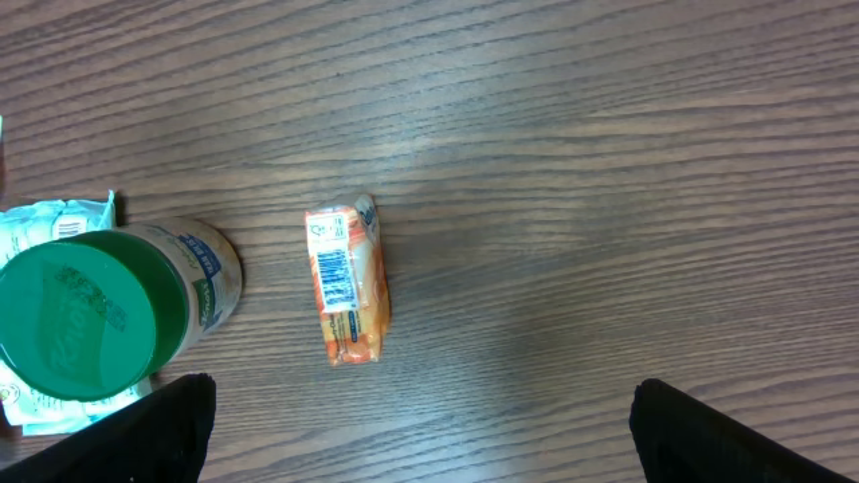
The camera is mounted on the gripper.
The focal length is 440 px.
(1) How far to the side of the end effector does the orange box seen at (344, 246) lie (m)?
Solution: left by 0.04 meters
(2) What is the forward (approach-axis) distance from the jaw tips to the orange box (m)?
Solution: 0.10 meters
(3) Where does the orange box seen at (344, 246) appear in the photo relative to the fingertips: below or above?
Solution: above
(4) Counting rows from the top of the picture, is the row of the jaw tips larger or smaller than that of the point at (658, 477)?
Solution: smaller
